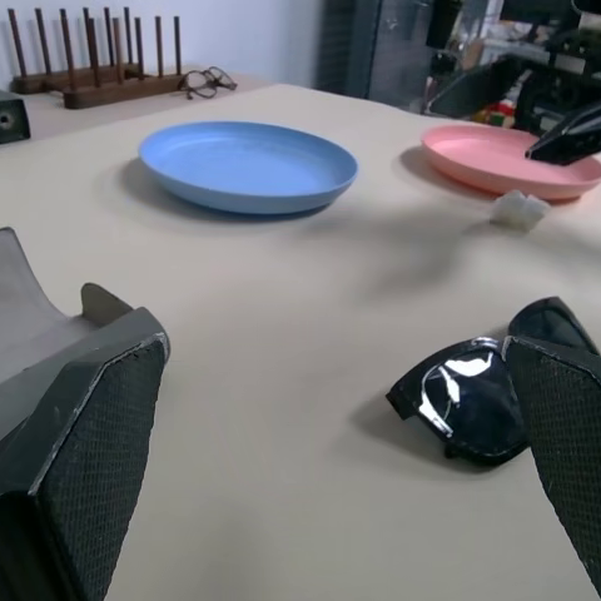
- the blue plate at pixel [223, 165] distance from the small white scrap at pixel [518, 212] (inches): 10.2
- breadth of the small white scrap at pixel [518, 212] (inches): 1.5
